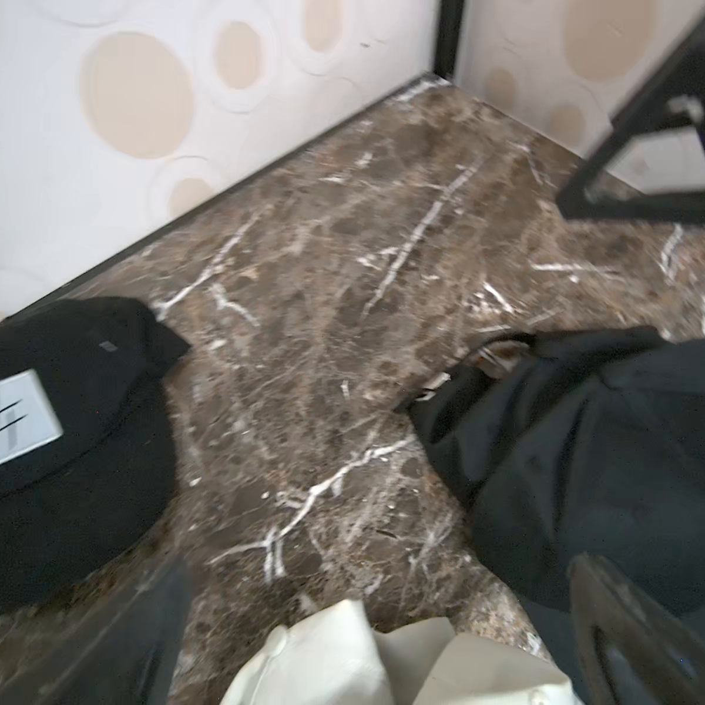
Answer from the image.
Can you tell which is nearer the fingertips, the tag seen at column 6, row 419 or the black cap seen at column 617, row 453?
It's the black cap.
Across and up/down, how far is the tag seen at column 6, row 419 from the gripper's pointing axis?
In the gripper frame, pointing the fingers straight at the tag seen at column 6, row 419 calls for a shift of 25.3 cm left and 7.3 cm down.
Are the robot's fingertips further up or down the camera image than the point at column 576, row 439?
The robot's fingertips are further down in the camera image.
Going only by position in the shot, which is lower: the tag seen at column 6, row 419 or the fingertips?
The fingertips are lower in the shot.
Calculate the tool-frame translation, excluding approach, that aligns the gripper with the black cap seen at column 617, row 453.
It's 13.2 cm right and 5.7 cm down in the gripper's frame.
